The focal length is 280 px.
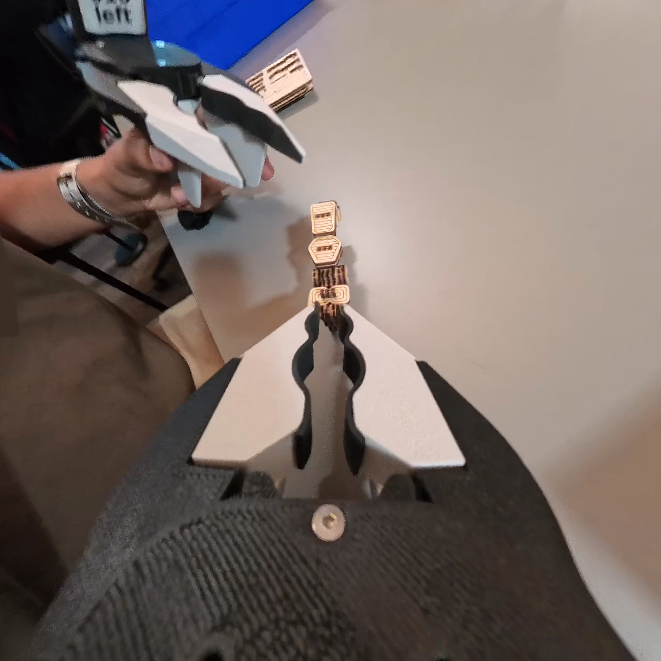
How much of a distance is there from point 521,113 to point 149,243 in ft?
6.549

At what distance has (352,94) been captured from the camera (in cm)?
28.6

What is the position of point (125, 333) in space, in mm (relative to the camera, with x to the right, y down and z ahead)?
(-202, 3, 274)

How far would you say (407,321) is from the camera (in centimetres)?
16.7

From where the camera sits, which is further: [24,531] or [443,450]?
[24,531]

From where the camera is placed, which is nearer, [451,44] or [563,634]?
[563,634]

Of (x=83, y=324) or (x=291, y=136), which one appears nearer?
(x=291, y=136)

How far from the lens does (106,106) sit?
0.539 ft

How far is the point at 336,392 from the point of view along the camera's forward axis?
163 mm

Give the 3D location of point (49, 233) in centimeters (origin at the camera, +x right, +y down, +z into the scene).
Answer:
(-30.8, -10.7, 30.4)

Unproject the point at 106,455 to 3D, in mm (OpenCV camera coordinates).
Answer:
(-160, 89, 198)

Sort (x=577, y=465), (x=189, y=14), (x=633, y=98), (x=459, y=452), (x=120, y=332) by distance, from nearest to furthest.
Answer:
(x=459, y=452) < (x=577, y=465) < (x=633, y=98) < (x=120, y=332) < (x=189, y=14)

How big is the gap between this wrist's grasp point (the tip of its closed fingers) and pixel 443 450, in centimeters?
10.0

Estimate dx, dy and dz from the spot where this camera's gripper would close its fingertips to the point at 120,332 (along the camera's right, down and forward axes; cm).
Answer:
(-20.5, 1.6, 11.8)

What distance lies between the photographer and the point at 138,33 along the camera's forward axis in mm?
202

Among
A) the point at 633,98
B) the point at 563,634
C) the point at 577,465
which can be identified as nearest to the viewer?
the point at 563,634

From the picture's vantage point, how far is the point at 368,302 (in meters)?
0.181

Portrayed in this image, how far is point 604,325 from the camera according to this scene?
0.131 metres

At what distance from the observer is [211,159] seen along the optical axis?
15.5 centimetres

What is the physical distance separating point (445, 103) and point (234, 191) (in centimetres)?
20.9

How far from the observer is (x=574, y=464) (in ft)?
0.378

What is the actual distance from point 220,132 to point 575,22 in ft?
0.956

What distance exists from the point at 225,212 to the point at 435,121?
0.674 feet

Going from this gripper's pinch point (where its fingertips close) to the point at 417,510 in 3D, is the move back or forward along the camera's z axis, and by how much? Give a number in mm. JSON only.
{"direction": "back", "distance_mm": 101}

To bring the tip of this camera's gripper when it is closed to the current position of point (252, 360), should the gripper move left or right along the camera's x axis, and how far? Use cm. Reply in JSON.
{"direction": "left", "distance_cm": 2.6}

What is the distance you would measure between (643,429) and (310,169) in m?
0.282

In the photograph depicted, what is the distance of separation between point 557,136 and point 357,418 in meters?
0.234
